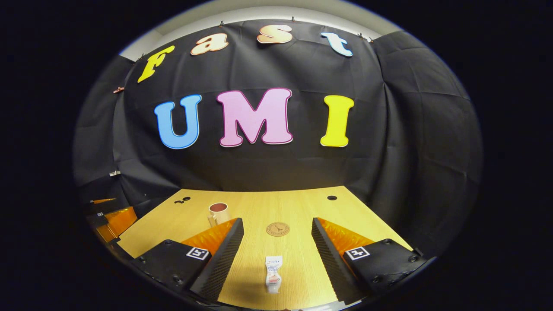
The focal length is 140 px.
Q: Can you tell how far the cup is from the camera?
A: Around 429mm
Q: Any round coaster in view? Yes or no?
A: Yes
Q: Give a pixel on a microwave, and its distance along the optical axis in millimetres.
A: I can't spot any microwave.
